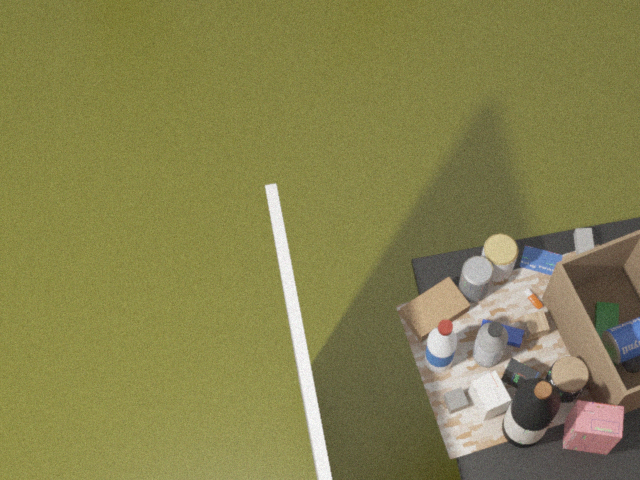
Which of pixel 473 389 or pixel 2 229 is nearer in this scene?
pixel 473 389

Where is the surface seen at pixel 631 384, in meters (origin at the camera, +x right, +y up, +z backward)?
(0.666, -0.309, -2.551)

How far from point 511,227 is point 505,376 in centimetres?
117.9

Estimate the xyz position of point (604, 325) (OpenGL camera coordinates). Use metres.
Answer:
(0.614, -0.185, -2.577)

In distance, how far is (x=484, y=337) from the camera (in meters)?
2.46

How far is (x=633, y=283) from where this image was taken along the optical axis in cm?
261.2

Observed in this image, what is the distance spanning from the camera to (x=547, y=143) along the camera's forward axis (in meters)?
3.75

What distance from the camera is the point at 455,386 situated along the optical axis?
2.56m

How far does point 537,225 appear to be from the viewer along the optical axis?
364.3 cm

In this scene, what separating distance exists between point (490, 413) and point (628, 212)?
1.38m

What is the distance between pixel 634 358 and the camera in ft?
8.30

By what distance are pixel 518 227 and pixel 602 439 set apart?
4.361ft

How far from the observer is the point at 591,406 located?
2.38 meters

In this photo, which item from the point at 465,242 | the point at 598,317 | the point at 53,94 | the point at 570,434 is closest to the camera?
the point at 570,434

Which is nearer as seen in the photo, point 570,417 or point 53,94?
point 570,417

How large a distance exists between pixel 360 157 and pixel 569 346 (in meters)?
1.34

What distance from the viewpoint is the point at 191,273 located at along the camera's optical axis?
3618mm
